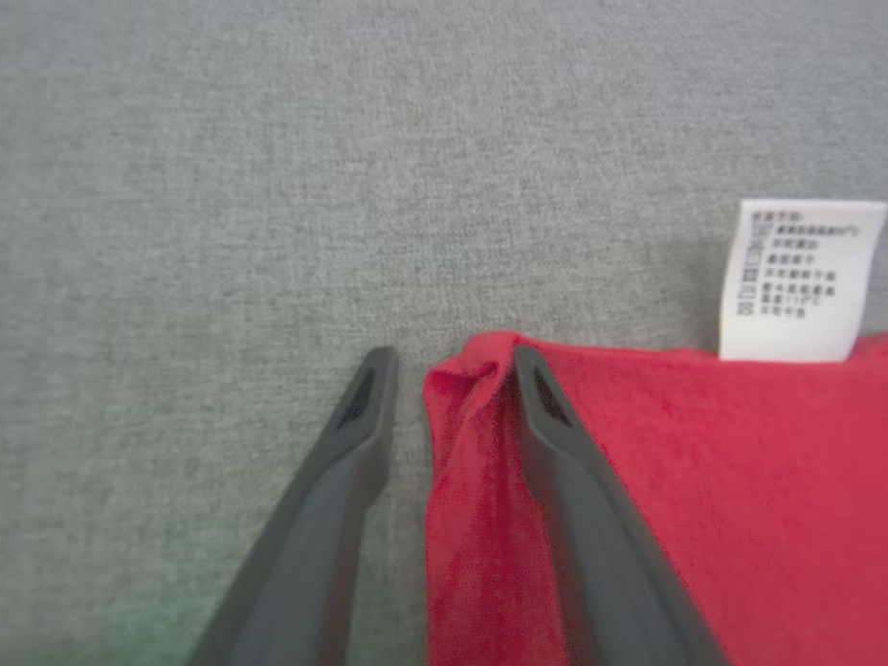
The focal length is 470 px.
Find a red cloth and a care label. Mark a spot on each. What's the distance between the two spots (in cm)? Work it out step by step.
Red cloth: at (853, 489), depth ≈ 9.6 cm
Care label: at (806, 240), depth ≈ 9.4 cm
Offset in the image plane ≈ 5.4 cm
Depth offset = 9.6 − 9.4 = 0.2 cm
Straight-line distance = √(offset in the image plane² + depth offset²) = √(5.4² + 0.2²) = 5.4 cm
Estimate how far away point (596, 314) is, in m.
0.098
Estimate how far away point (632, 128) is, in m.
0.117
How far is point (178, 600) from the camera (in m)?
0.076
